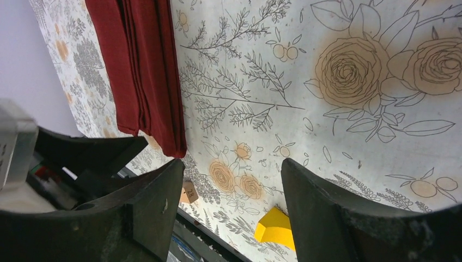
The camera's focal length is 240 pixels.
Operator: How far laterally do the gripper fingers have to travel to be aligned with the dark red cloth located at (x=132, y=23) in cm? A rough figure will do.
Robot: left: 11 cm
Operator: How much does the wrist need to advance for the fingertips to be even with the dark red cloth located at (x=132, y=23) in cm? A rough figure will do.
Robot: 18 cm
